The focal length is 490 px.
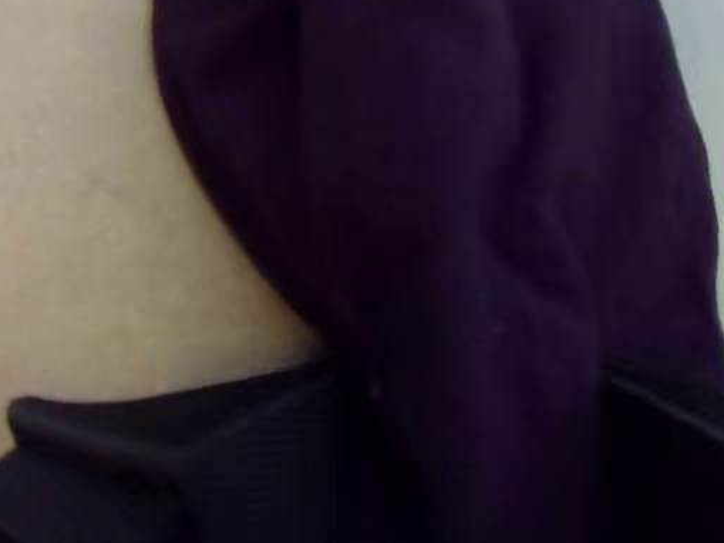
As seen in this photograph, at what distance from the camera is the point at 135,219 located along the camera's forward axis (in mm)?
82

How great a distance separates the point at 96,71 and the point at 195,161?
28mm

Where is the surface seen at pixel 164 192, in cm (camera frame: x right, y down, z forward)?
(-3.8, -1.4, 8.6)

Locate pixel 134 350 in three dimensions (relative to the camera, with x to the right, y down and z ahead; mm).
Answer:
(-40, 14, 78)

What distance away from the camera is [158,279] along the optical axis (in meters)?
0.083

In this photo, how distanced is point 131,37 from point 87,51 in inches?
0.41

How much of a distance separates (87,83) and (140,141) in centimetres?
1.6

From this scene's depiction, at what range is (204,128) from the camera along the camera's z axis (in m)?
0.085

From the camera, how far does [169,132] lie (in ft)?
0.276

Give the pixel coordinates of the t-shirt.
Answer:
[418, 128]

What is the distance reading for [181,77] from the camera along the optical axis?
8.3 centimetres

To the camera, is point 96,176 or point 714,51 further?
point 714,51

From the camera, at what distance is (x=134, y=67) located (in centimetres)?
8.3

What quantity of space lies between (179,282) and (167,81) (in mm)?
37

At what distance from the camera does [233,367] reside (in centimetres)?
8.9

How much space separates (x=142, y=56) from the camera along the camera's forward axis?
8.4 cm
